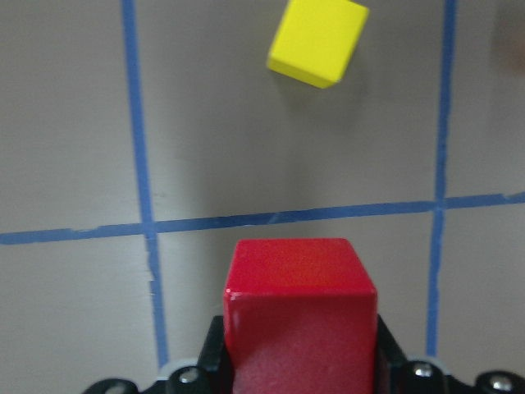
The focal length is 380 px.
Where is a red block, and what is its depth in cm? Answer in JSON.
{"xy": [301, 295], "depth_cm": 12.4}
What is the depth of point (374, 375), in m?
0.134
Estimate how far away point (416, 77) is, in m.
0.301
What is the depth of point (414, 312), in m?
0.338
